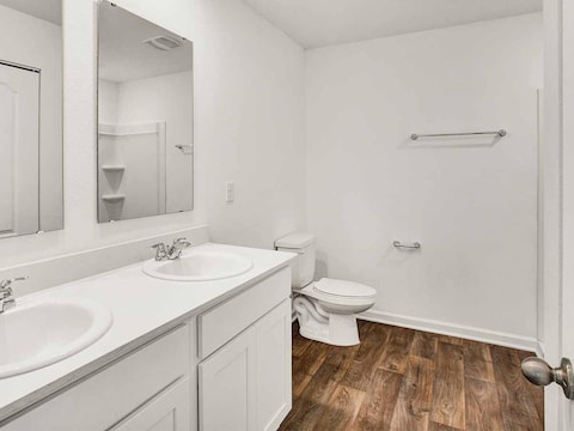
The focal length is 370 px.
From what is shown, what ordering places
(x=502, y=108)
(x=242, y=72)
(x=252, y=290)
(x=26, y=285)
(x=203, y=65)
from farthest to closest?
(x=502, y=108), (x=242, y=72), (x=203, y=65), (x=252, y=290), (x=26, y=285)

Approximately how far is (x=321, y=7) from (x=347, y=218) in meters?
1.64

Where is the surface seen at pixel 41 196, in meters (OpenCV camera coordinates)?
(-0.84, -0.06, 1.19)

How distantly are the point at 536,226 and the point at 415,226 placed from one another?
772mm

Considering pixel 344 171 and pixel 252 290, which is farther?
pixel 344 171

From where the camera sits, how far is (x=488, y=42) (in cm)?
278

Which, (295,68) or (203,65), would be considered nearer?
(203,65)

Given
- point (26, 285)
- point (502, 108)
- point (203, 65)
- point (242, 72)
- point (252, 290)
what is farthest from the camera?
point (502, 108)

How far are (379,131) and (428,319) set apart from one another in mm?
1558

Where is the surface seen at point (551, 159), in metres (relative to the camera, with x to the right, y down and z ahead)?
(0.44, -0.09, 0.66)

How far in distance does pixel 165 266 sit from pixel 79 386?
82cm

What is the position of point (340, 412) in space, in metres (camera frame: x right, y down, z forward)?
(0.27, 1.01, 1.95)

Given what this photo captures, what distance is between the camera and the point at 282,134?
2.94 meters

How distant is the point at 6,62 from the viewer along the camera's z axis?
1068 millimetres

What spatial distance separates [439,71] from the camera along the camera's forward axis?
293 cm

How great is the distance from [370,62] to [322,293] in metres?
1.91

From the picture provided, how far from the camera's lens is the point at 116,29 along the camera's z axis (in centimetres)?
144

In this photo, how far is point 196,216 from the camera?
1.96 meters

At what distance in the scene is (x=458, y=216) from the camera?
116 inches

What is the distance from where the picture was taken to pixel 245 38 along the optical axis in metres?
2.38

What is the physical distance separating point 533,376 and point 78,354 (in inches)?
33.1

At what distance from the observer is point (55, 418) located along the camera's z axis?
680mm

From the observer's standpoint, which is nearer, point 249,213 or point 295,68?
point 249,213
